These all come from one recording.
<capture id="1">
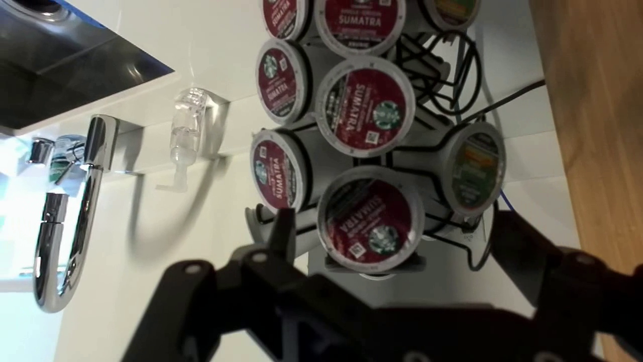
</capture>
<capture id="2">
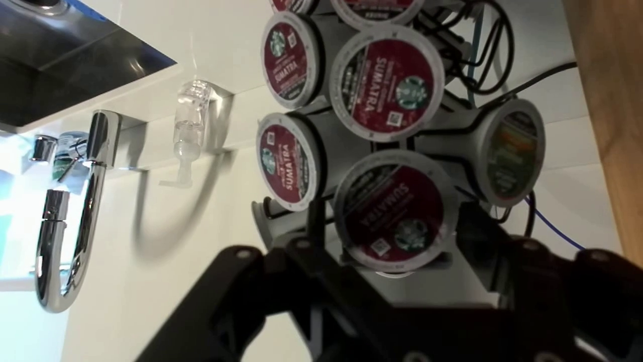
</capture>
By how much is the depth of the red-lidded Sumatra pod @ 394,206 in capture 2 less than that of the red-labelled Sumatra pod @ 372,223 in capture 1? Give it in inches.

0.9 inches.

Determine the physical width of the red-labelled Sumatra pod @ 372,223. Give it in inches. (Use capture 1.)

1.9 inches.

